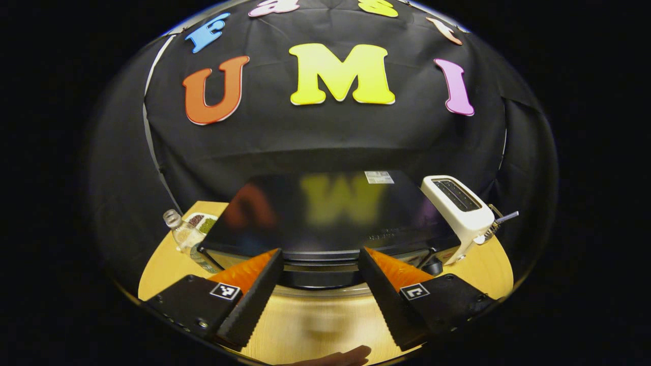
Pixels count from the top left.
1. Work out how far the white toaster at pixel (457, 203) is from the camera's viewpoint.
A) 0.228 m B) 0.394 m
A)
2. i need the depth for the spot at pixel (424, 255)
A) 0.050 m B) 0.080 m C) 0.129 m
C)
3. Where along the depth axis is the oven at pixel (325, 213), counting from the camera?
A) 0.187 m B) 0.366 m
A)
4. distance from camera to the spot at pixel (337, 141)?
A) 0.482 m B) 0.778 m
A)
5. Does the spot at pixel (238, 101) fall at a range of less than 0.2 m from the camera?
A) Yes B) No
B)
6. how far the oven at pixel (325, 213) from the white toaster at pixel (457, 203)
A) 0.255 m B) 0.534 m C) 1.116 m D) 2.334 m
A)
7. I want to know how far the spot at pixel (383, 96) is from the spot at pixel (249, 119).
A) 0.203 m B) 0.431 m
B)
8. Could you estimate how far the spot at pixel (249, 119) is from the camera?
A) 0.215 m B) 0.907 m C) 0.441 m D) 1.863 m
C)
